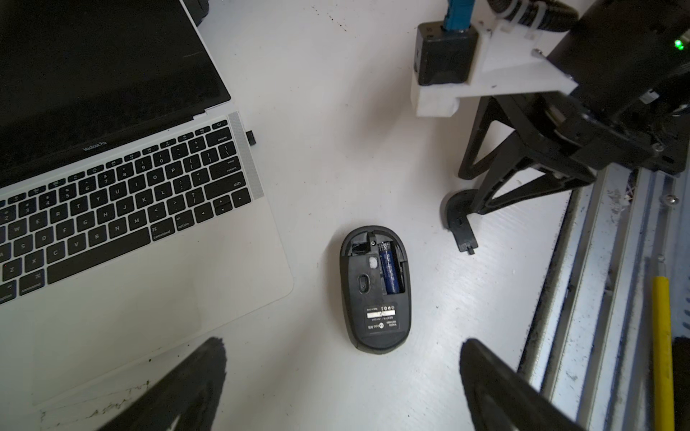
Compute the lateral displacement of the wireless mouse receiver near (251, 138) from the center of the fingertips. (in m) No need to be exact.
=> Should be 0.10m to the left.
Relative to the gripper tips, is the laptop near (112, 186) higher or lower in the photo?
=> In the photo, the laptop near (112, 186) appears higher than the gripper tips.
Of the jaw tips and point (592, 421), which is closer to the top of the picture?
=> The jaw tips are closer to the top edge than point (592, 421).
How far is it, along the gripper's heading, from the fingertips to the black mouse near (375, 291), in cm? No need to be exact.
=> 8cm.
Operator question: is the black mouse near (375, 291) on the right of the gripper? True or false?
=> true
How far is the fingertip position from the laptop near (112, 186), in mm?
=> About 296mm.
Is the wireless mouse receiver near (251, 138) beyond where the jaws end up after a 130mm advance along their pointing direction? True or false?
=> true
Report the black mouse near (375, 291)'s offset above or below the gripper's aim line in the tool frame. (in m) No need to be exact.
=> Go 0.05m down.
